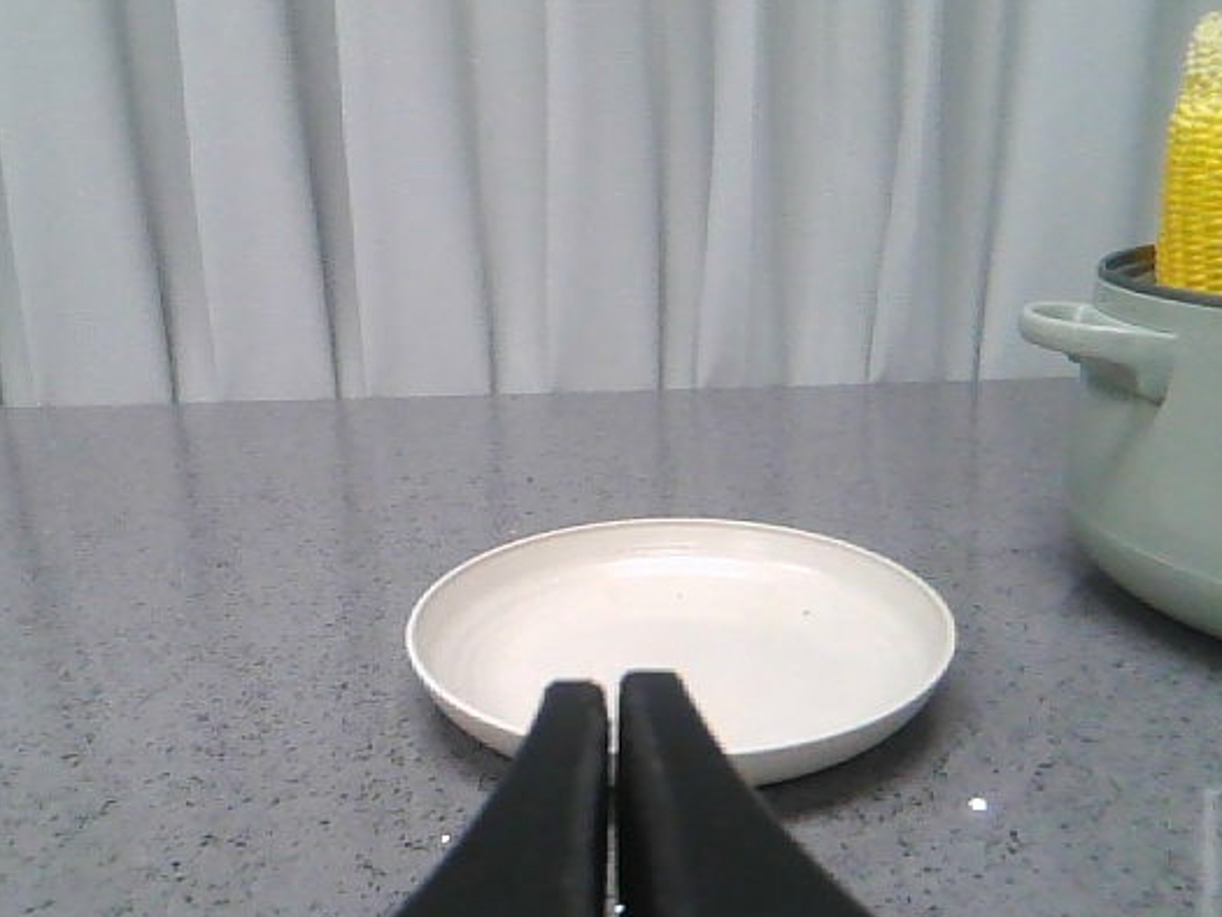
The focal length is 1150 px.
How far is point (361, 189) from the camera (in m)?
0.831
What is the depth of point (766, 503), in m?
0.623
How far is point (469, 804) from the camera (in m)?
0.357
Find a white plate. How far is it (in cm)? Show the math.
Position in the image: (806, 641)
Edge pixels: (413, 612), (938, 675)
Apparent size = √((938 − 413)² + (675 − 612)²) = 529 px
Physical size ≈ 18.9 cm
Depth = focal length × physical size / apparent size = 1150 × 18.9 / 529 = 41.1 cm
